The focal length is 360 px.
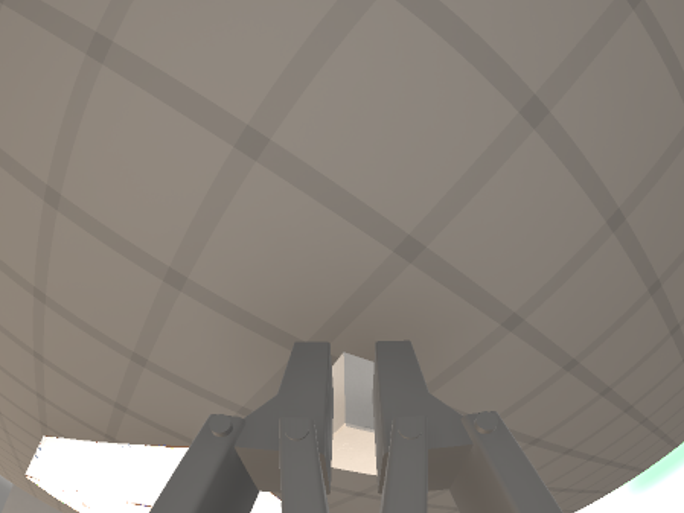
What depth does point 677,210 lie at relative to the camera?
8.2 cm

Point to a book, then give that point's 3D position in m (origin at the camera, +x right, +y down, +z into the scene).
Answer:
(140,487), at (-0.099, 0.114, 0.131)

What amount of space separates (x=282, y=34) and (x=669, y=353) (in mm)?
212

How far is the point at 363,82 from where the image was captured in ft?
0.223

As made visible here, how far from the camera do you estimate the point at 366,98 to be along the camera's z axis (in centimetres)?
7.0

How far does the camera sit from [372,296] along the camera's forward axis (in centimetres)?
9.7

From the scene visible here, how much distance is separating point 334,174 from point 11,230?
0.111 meters

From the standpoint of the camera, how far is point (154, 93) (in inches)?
2.65

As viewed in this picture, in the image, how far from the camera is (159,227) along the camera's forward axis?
85 mm

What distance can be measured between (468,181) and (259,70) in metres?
0.053

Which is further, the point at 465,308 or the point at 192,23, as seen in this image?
the point at 465,308

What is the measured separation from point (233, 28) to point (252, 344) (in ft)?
0.288

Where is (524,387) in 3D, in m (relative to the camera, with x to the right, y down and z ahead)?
(0.073, 0.053, 0.124)

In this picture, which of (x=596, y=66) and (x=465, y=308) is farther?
(x=465, y=308)

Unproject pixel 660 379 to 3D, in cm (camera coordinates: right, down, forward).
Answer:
(17.7, 7.1, 13.6)

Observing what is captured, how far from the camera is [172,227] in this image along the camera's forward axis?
8.5cm

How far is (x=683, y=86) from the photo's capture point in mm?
61
